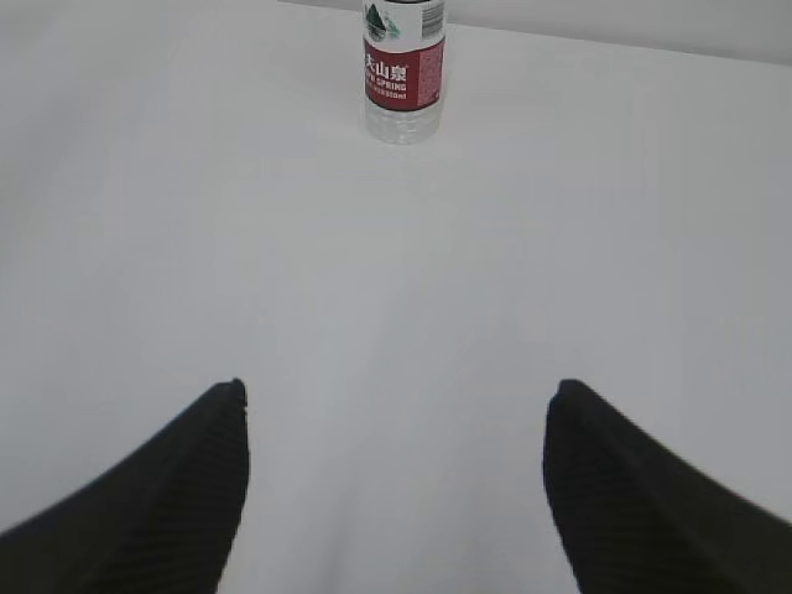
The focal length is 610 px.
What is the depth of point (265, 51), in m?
0.581
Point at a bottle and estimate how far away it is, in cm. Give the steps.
Pixel: (402, 30)
Opposite edges: (365, 72), (441, 72)
Size in the image = 441 - 365 = 76 px
True size ≈ 5.7 cm
Depth = focal length × true size / size in the image = 610 × 5.7 / 76 = 45.8 cm
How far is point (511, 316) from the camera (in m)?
0.396
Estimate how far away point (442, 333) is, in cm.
38.7
